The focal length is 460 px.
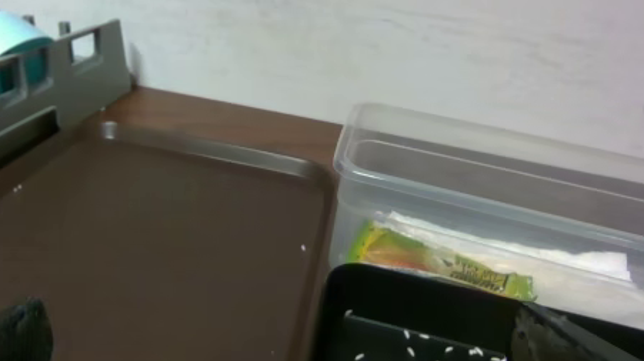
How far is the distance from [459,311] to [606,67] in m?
0.38

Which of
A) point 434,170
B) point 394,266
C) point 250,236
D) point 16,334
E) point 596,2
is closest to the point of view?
point 16,334

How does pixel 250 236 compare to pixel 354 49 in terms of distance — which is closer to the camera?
pixel 250 236

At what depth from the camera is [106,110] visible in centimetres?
55.7

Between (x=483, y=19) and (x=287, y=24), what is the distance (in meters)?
0.23

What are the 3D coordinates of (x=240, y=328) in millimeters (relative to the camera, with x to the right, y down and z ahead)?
(-54, 97, 301)

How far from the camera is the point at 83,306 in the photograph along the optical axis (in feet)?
0.96

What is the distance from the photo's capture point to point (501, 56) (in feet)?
1.83

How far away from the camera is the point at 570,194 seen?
1.398 feet

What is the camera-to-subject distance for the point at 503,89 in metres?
0.57

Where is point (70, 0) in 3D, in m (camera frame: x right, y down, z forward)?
(-0.342, -0.245, 0.590)

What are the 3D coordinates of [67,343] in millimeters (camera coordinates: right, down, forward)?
(-155, 99, 268)

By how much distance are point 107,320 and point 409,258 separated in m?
0.22

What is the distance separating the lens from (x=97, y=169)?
0.43m

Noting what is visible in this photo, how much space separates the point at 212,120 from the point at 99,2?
228 millimetres

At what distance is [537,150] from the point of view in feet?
1.34

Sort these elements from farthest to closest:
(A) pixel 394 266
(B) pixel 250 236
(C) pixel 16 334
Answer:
(B) pixel 250 236 → (A) pixel 394 266 → (C) pixel 16 334

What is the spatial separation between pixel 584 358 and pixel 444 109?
543mm

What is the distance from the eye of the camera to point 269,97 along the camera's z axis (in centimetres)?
62.2

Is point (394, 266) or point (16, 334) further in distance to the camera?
point (394, 266)

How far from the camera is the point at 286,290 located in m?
0.34

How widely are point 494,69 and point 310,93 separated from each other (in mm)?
223
